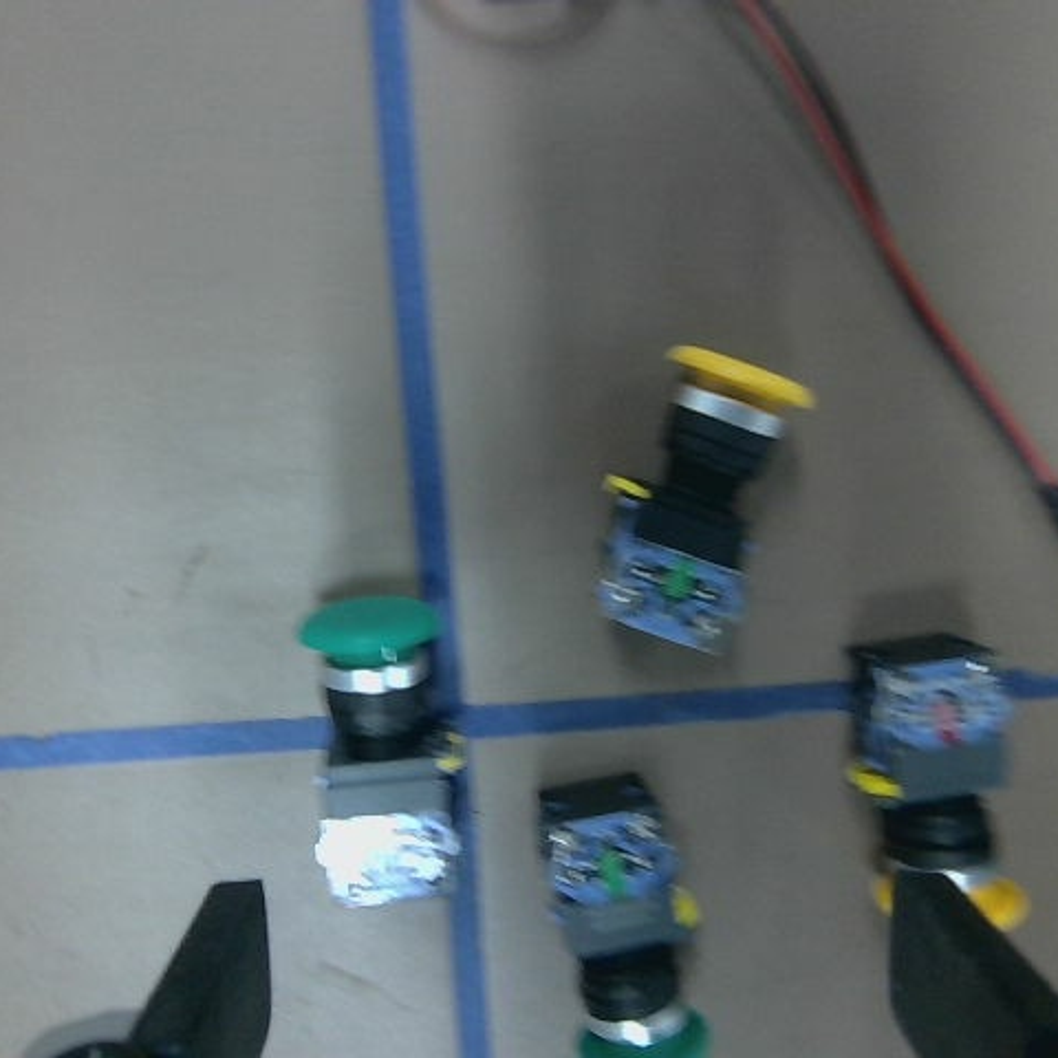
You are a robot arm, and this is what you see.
Prompt: longest dimension the green-capped button @ (375, 629)
[m] Just the number.
Response: 0.036

Prompt: Estimate depth: the green-capped button @ (375, 629). [m] Just the number.
Response: 0.269

